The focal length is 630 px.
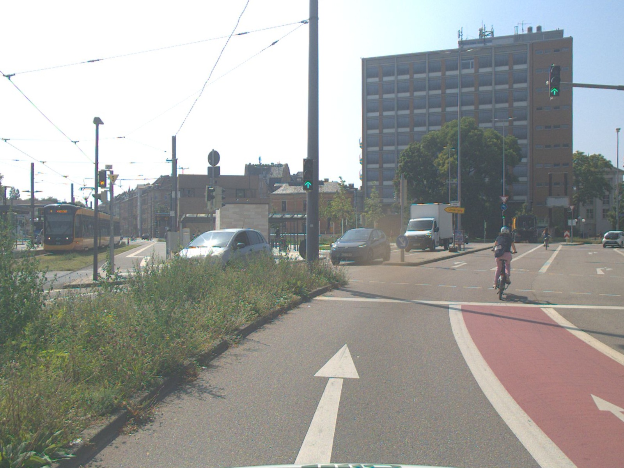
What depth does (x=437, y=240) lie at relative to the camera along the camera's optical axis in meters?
43.8

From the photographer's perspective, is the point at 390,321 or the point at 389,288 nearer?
the point at 390,321

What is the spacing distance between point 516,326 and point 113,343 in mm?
6761

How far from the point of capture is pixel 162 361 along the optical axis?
594cm

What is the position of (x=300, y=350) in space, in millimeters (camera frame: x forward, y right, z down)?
(7958, -138, 1401)

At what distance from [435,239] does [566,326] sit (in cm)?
3345

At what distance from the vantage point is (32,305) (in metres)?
6.52

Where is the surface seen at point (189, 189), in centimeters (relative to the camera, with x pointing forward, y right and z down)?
(7174, -1390, -480)

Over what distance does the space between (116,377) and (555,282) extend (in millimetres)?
16270

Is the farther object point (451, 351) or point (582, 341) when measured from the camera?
point (582, 341)

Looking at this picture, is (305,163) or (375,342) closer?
(375,342)

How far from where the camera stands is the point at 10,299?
6462mm

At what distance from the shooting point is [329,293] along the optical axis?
14.5 meters

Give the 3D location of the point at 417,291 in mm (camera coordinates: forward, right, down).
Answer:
(15573, 2617, 1364)

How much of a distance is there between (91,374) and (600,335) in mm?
7577

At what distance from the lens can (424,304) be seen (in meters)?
13.0

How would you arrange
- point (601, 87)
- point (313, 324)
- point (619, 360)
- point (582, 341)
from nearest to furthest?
1. point (619, 360)
2. point (582, 341)
3. point (313, 324)
4. point (601, 87)

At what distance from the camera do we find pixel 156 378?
5763 mm

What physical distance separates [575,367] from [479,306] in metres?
5.62

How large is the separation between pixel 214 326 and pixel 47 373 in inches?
151

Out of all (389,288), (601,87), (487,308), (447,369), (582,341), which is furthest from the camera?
(601,87)

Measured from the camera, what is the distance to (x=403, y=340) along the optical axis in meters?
8.86

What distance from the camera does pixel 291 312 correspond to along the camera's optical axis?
37.0 ft
